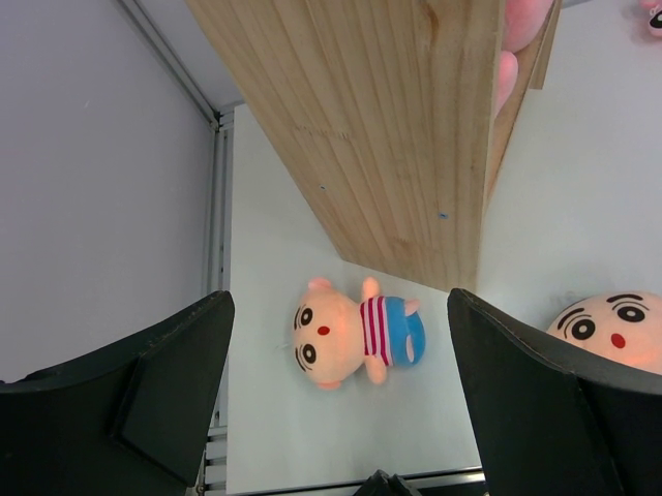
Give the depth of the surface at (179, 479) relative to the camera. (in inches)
~4.0 in

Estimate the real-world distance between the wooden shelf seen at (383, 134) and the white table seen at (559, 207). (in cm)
~37.9 cm

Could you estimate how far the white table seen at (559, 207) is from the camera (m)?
~0.562 m

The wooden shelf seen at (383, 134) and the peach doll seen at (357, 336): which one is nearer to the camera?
the wooden shelf

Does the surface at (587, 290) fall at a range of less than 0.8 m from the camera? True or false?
true

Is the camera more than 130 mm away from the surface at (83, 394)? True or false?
false

